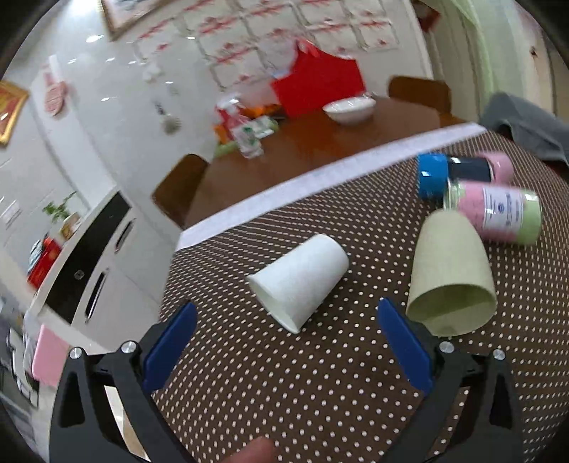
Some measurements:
Q: Report the depth value at the spot at (310, 53). I need it in inches. Format: JSON
A: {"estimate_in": 26.5}
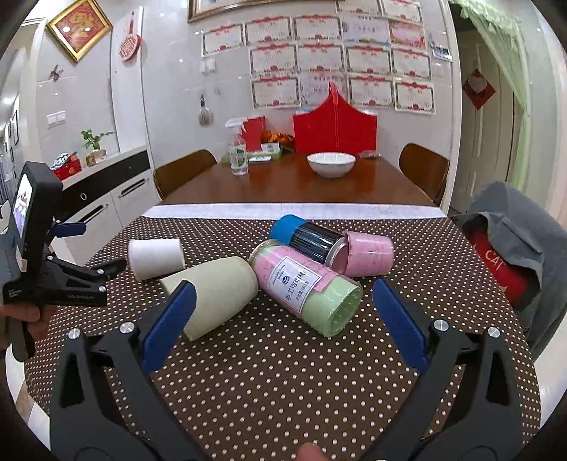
Q: Report the depth value at the spot at (245, 92). I need it in inches. Format: JSON
A: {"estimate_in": 43.5}
